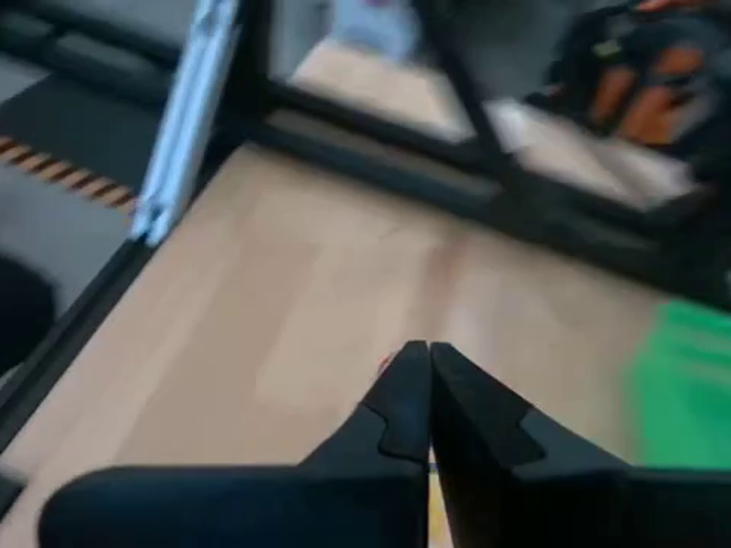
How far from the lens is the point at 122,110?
0.36 meters

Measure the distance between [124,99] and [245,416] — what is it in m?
0.26

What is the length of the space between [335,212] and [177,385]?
157mm

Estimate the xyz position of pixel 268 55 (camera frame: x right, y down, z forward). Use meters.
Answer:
(-0.063, -0.143, 0.324)

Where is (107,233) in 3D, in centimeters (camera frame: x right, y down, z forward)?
(-15.3, -2.4, 29.5)

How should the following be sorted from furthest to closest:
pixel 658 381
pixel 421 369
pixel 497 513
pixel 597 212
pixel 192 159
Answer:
1. pixel 597 212
2. pixel 192 159
3. pixel 658 381
4. pixel 421 369
5. pixel 497 513

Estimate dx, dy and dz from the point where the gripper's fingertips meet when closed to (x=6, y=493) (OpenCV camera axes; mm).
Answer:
(-161, 72, 96)

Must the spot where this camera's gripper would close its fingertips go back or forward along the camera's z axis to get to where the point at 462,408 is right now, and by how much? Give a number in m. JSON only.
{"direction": "back", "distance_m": 0.035}

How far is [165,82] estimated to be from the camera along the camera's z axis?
1.200ft

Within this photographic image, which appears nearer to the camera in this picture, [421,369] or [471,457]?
[471,457]

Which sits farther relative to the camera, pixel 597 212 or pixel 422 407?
pixel 597 212

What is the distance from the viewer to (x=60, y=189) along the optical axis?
0.31 m

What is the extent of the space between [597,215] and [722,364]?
0.441 feet

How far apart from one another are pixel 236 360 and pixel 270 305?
0.129 feet

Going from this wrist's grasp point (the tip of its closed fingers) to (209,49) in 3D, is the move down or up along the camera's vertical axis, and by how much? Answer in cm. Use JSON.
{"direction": "up", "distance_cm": 14.8}

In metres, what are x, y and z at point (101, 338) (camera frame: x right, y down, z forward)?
(-0.136, 0.034, 0.257)

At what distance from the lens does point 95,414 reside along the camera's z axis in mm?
234

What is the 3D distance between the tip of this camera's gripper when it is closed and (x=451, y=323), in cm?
20.5

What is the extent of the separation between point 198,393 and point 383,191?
7.72 inches

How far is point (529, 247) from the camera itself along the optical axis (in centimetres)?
36.6

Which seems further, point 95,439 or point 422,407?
point 95,439

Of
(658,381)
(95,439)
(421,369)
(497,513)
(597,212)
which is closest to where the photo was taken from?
(497,513)

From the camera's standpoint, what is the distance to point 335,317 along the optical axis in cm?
29.4

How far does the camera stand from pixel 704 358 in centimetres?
30.2

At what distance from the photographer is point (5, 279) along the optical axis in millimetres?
264

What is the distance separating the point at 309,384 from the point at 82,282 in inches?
5.37

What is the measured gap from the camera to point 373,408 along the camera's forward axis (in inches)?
2.85
